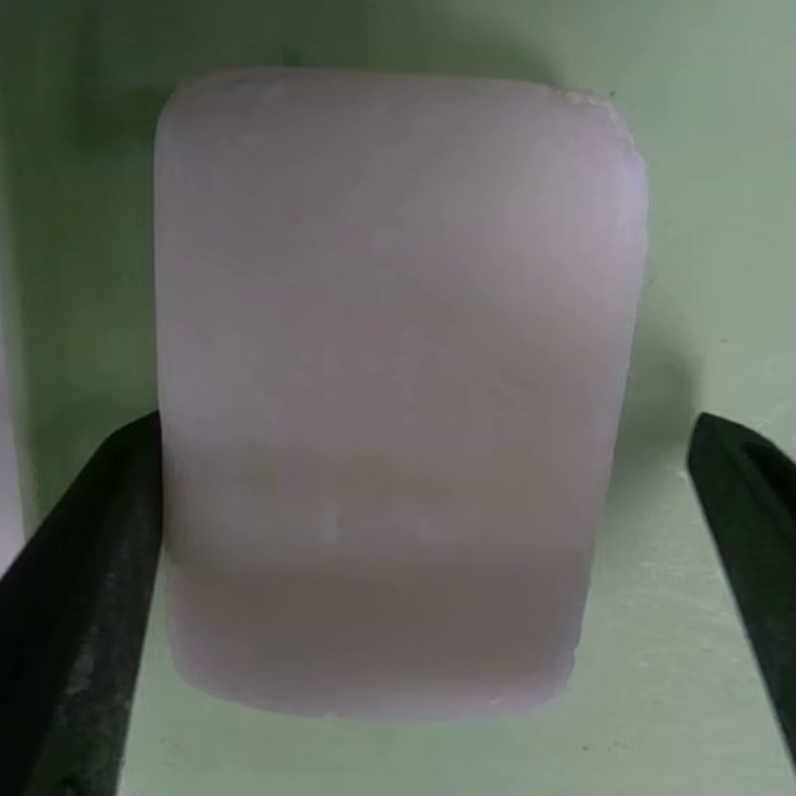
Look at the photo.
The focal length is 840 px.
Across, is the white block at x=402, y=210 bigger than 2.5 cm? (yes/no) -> yes
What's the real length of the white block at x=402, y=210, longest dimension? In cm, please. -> 8.4 cm
